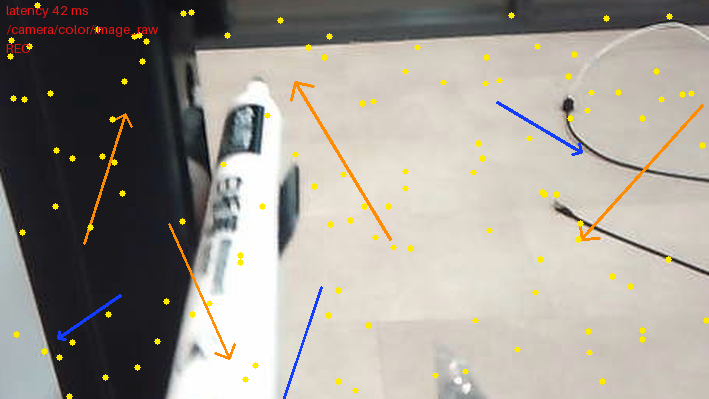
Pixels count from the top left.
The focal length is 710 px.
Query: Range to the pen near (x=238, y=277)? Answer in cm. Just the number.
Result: 11.6
